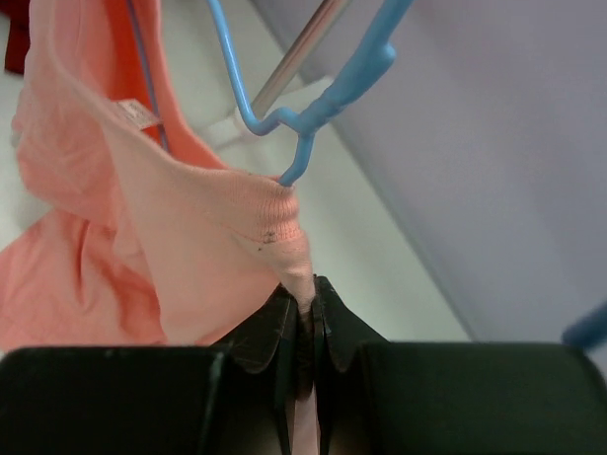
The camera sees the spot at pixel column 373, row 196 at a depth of 26.9 inches.
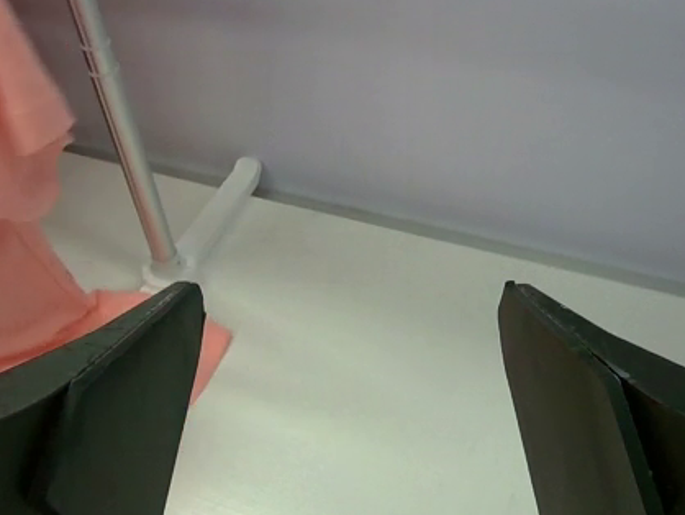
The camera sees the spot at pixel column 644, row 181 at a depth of 24.7 inches.
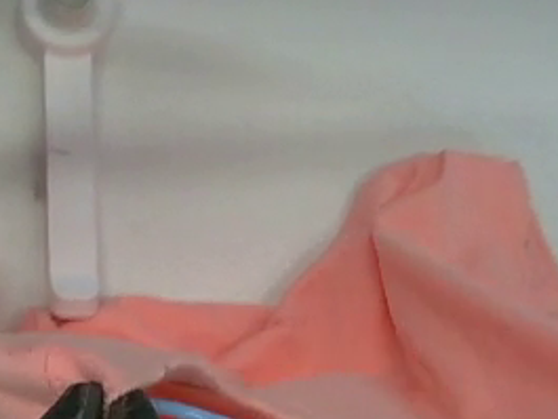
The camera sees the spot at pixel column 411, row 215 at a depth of 22.3 inches.
